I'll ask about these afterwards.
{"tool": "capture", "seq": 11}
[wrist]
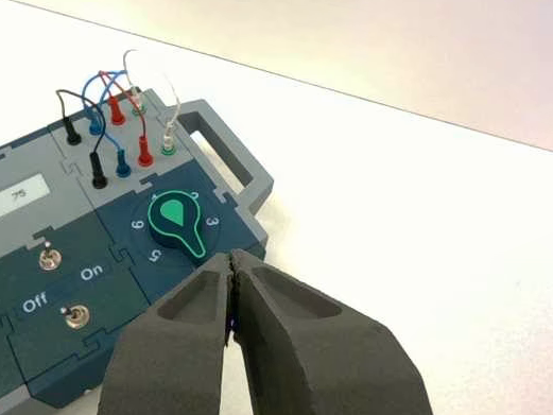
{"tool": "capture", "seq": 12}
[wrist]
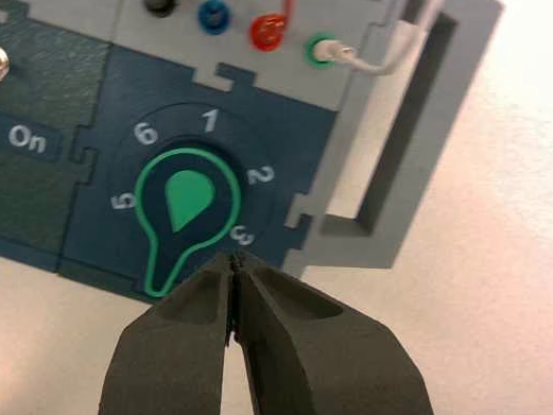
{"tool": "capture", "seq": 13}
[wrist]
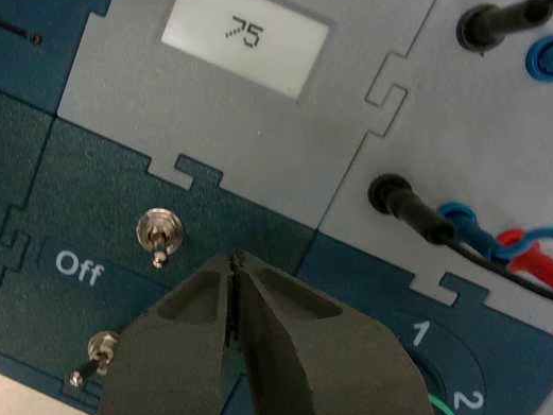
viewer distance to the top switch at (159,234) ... 0.154 meters
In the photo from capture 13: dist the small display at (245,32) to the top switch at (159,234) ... 0.073 meters
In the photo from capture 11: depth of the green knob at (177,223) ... 0.342 meters
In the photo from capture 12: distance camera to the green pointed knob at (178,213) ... 0.176 meters
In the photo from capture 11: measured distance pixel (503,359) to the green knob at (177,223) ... 0.308 meters
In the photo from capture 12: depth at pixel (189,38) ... 0.180 meters
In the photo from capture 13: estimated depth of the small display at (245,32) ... 0.142 meters
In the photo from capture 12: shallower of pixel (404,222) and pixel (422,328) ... Pixel (404,222)
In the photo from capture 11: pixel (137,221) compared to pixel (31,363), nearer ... Pixel (31,363)
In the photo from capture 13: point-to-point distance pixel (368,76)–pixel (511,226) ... 0.068 meters
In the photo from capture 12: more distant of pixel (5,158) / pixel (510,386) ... Pixel (510,386)
